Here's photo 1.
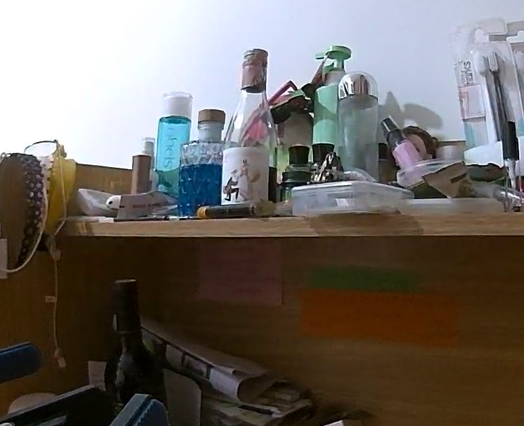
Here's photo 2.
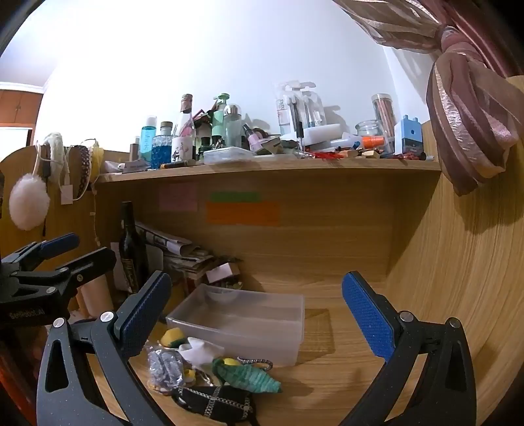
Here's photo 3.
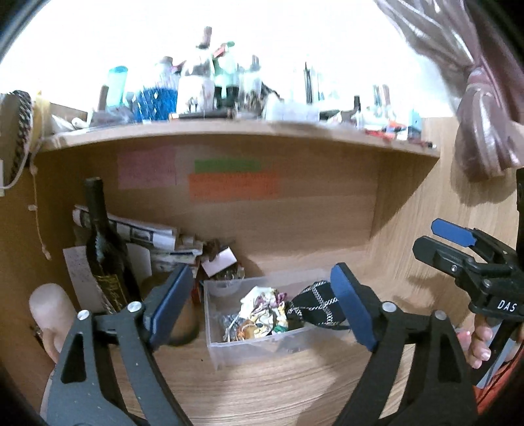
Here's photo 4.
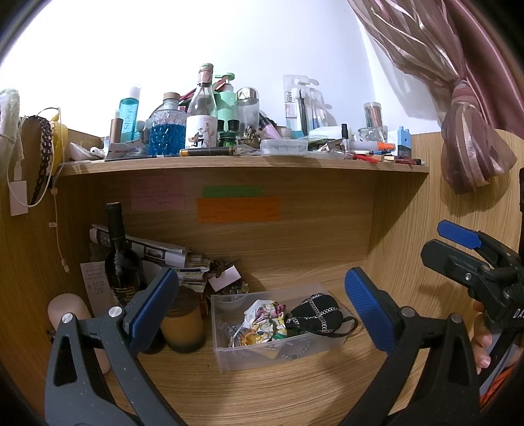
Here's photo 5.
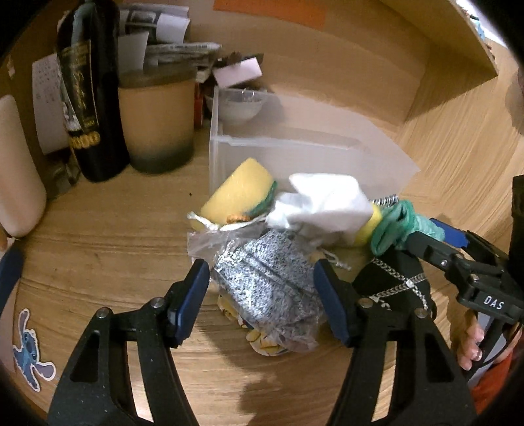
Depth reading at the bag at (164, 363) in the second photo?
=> 244 millimeters
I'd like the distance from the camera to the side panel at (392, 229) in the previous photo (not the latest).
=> 483 millimeters
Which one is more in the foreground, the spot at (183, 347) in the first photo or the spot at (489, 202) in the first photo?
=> The spot at (489, 202) in the first photo
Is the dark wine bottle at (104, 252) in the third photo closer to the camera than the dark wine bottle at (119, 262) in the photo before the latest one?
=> Yes
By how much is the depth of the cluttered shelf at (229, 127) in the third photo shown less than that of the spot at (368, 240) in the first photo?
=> 298 millimeters
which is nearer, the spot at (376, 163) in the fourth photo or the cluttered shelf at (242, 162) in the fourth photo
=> The cluttered shelf at (242, 162) in the fourth photo
